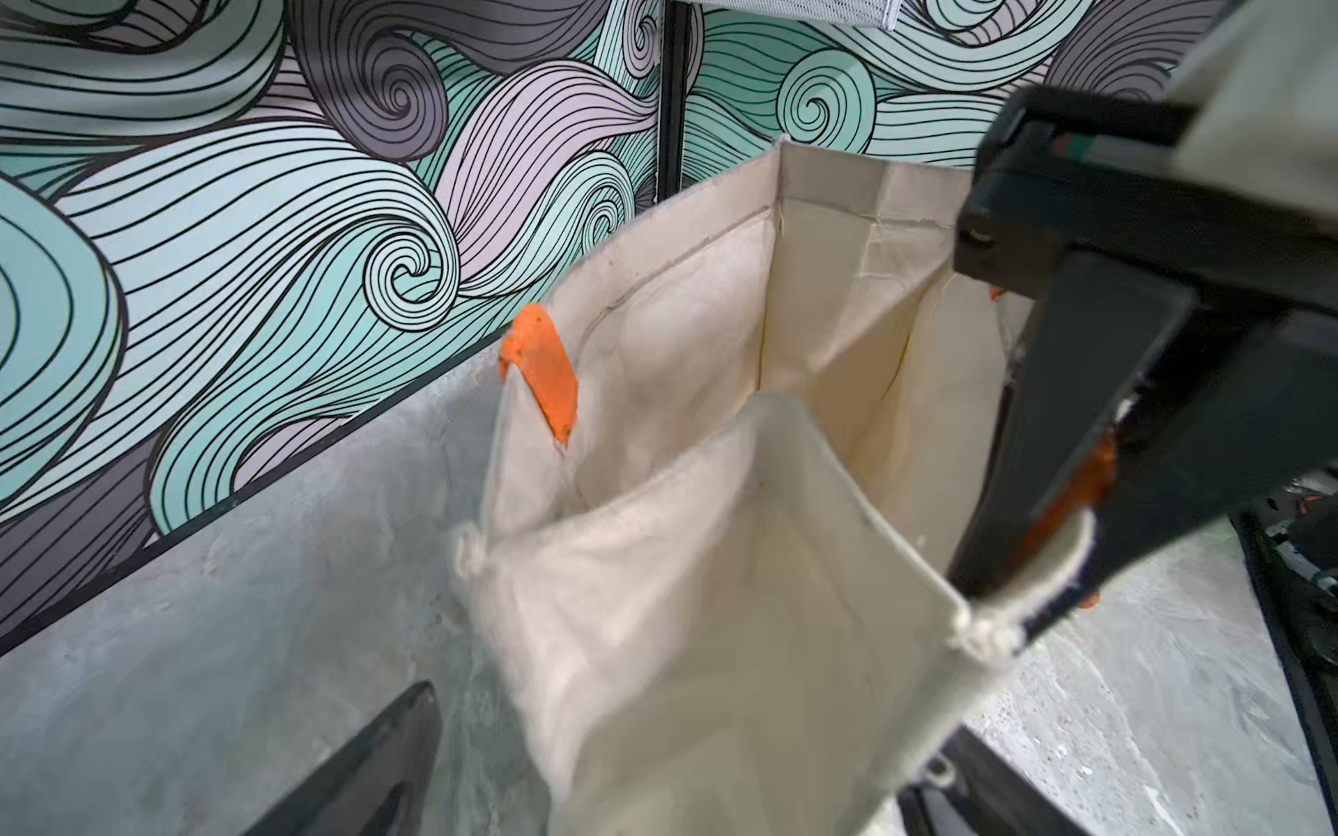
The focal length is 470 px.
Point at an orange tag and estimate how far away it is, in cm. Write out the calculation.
Location: (532, 346)
Endpoints: (514, 320), (568, 442)
Size in pixels = √((568 − 514)² + (442 − 320)²) = 133 px
Actual size ≈ 4.2 cm
Distance = focal length × actual size ÷ size in pixels = 470 × 4.2 ÷ 133 = 14.8 cm
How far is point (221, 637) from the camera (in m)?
0.304
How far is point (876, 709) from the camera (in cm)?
9.2
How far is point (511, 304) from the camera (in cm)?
60.6
